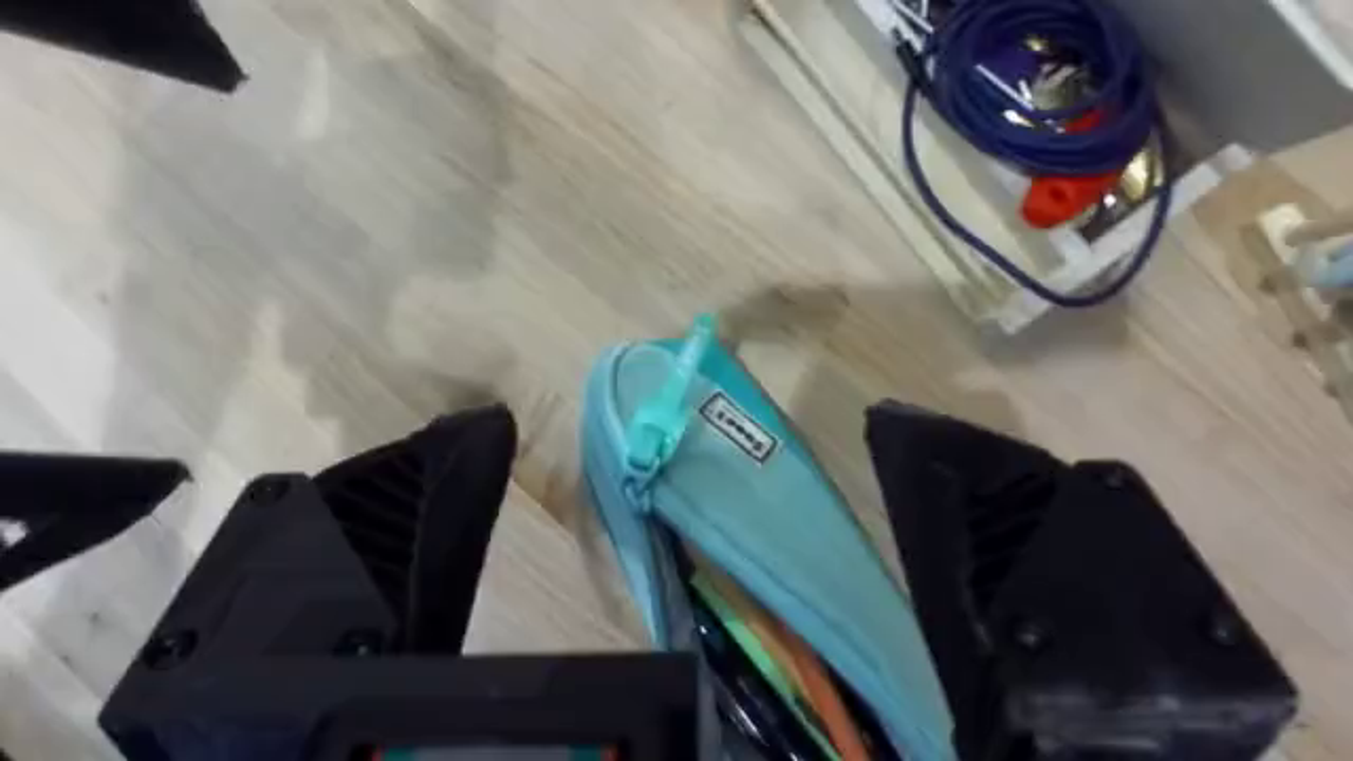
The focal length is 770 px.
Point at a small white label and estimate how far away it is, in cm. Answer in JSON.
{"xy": [730, 421], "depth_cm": 30.4}
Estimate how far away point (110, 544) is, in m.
0.387
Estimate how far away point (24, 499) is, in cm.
15.8
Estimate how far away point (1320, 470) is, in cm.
31.7
